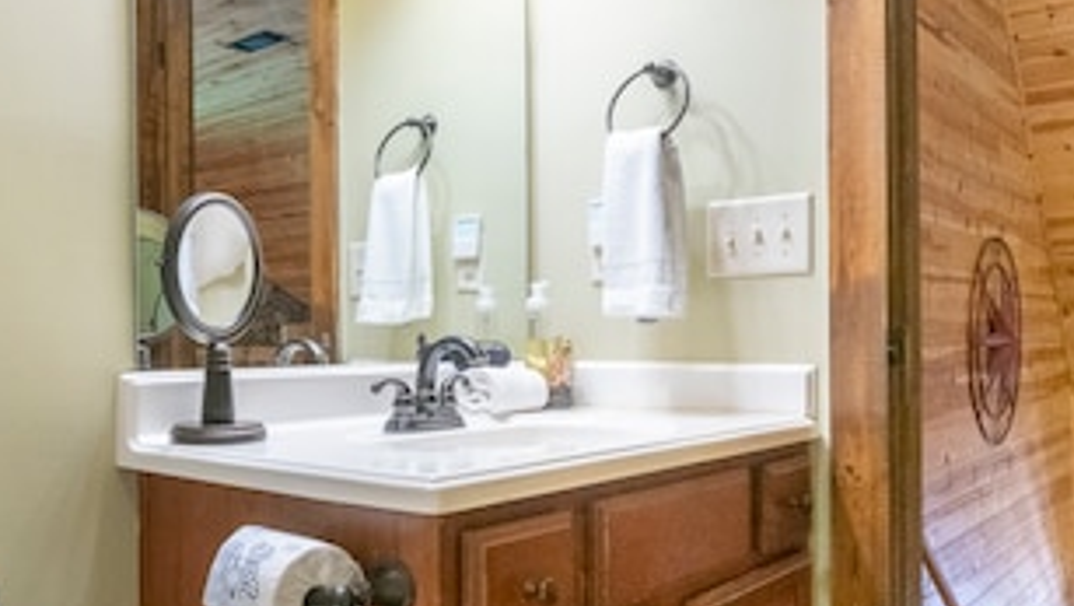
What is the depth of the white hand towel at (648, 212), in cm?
165.1
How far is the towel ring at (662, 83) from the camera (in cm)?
171.1
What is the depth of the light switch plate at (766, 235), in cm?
159.6
